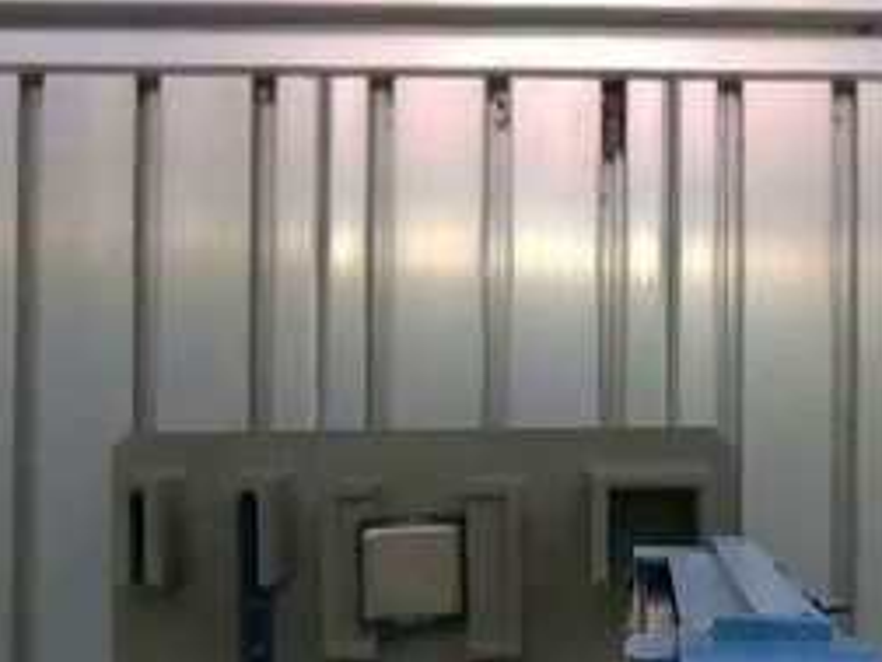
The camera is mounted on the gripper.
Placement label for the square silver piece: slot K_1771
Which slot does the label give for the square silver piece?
The label gives slot K_1771 for the square silver piece.
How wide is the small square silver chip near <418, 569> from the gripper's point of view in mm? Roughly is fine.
About 33 mm
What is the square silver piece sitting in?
It is sitting in a square recess in the grey plate.
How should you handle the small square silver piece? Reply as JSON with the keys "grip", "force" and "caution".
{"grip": "hold it by opposite edges", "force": "gentle", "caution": "lift it straight up so it does not catch on the sides around it"}
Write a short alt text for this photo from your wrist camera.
A grey plate with slots and a square silver piece lies on a grooved metal surface, with a blue part at the lower right.
